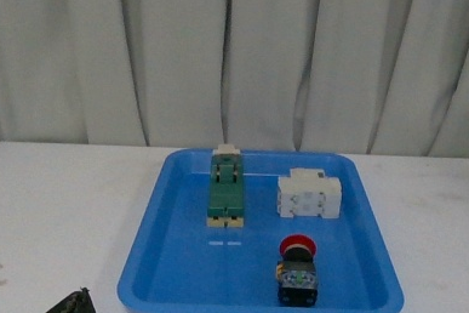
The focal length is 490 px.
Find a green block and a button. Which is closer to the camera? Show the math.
Green block: pixel (228, 193), depth ≈ 58.7 cm
Button: pixel (298, 273), depth ≈ 46.1 cm
Depths: 46.1 < 58.7
Closer to the camera: button
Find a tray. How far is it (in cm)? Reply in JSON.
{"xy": [155, 284], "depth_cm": 48.9}
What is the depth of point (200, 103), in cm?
69.7
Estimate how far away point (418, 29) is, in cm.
62.5
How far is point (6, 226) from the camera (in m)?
0.574
